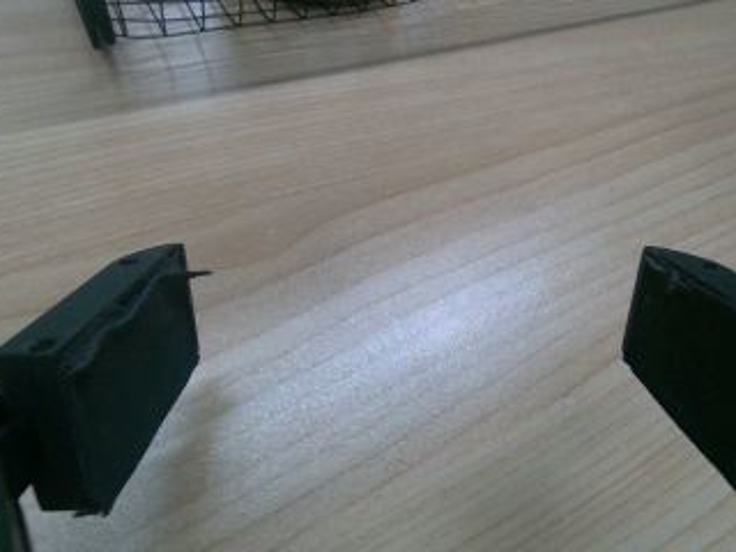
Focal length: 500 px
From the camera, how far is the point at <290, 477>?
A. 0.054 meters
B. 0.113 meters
B.
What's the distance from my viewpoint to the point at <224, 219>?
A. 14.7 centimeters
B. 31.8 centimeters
A.
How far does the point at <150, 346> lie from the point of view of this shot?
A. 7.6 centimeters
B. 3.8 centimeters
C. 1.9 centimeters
A.
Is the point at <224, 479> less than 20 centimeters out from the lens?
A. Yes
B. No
A.
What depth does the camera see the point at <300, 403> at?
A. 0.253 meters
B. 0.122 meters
B.
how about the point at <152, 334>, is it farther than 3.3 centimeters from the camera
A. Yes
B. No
A.
